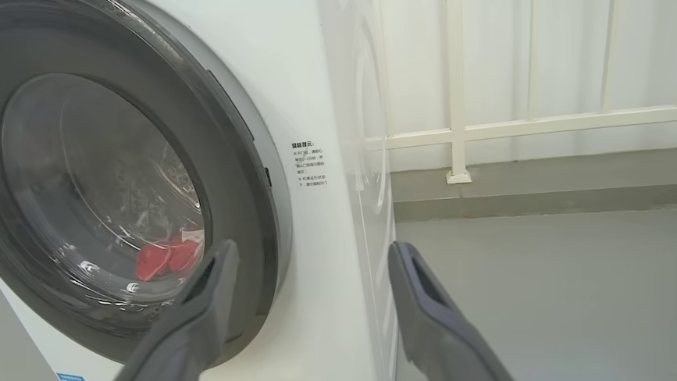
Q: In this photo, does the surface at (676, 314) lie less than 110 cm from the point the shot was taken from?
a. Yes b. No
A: a.
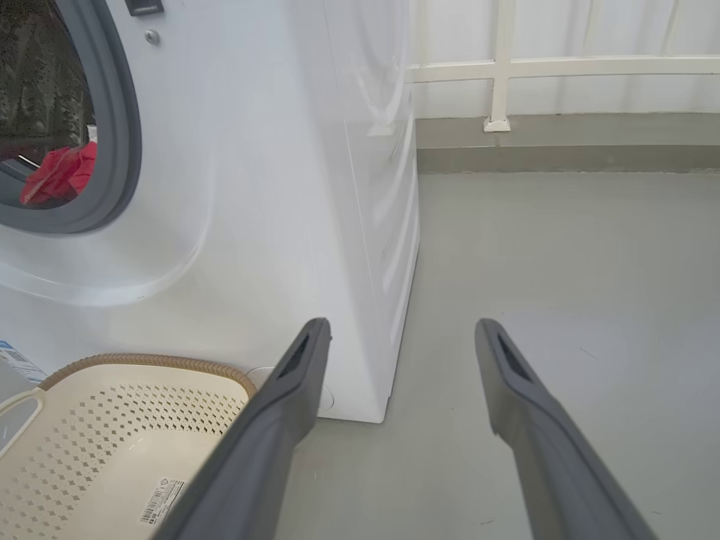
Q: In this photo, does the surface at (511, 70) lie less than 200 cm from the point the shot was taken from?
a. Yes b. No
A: a.
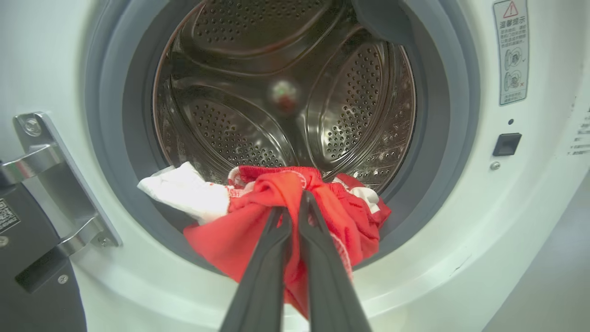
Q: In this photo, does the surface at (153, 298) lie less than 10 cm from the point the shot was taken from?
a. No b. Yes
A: a.
